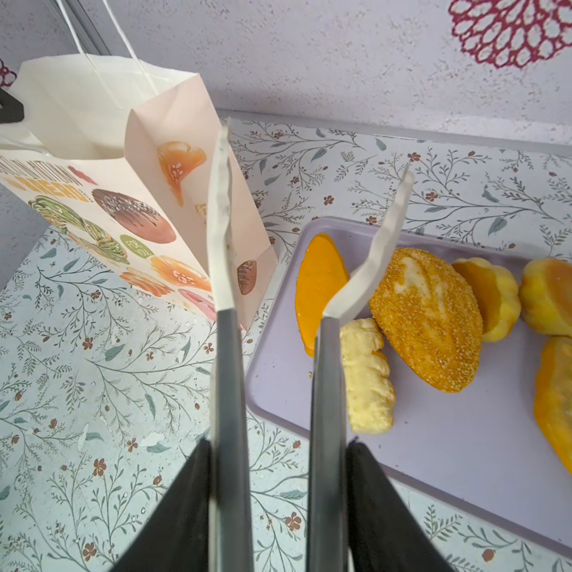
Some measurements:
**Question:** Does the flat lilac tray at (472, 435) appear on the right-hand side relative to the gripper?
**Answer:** yes

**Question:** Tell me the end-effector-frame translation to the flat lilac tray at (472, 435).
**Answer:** right: 19.6 cm, then down: 19.2 cm, then forward: 16.0 cm

